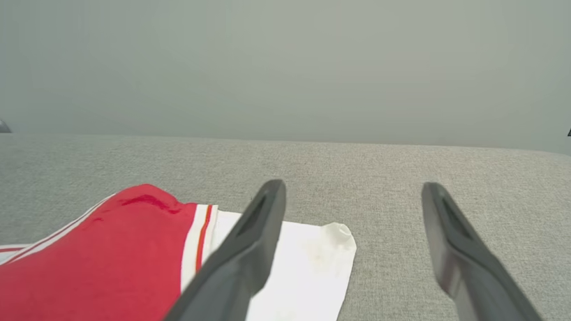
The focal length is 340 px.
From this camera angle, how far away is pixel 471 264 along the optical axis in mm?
73

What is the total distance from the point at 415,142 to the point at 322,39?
24.7 cm

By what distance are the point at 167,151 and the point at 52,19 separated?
405mm

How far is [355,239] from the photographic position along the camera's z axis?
0.878 feet

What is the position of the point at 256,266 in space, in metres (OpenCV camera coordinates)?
(-0.007, 0.025, 0.084)

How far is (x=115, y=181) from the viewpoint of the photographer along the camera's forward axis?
1.174 ft

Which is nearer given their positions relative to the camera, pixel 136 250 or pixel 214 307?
pixel 214 307

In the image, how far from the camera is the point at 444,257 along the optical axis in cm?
8.1

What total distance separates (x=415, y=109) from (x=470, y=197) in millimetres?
297

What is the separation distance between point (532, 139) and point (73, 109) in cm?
87.2

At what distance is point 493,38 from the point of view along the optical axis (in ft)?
1.55

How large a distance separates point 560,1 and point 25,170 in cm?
69.1

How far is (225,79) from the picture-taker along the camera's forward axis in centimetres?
61.6

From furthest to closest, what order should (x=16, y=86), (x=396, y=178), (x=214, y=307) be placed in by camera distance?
(x=16, y=86) → (x=396, y=178) → (x=214, y=307)

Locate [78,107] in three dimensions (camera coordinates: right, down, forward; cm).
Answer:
(-39.8, -10.4, 72.8)

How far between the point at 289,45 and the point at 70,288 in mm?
451

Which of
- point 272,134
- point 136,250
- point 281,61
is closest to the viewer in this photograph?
point 136,250

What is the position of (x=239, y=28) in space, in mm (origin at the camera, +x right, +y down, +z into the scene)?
(-72, -208, 558)

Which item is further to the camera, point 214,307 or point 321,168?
point 321,168

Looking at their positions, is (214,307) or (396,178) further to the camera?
(396,178)

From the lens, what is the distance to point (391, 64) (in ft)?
1.75

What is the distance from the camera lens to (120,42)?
622mm

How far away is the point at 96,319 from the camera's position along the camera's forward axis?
191 millimetres
